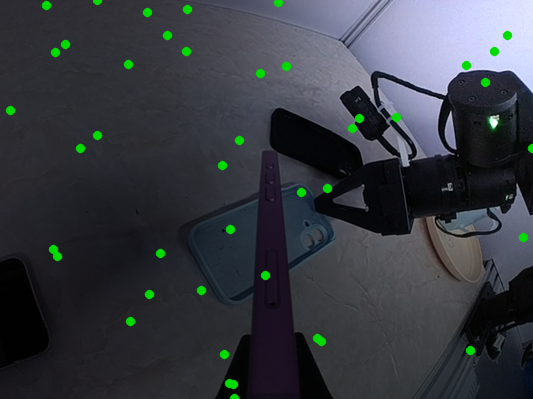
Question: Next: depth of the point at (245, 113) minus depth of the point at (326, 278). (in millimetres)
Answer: 64 millimeters.

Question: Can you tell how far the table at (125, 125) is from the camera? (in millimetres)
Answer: 261 millimeters.

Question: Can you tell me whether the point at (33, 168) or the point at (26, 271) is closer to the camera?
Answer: The point at (26, 271).

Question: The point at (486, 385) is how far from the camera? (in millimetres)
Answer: 348 millimeters.

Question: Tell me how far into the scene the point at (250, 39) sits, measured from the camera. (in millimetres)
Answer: 468 millimeters.

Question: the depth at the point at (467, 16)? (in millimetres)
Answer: 503 millimeters.

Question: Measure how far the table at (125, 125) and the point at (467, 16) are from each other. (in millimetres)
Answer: 773 millimeters.

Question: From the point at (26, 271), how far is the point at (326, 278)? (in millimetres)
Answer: 270 millimeters.

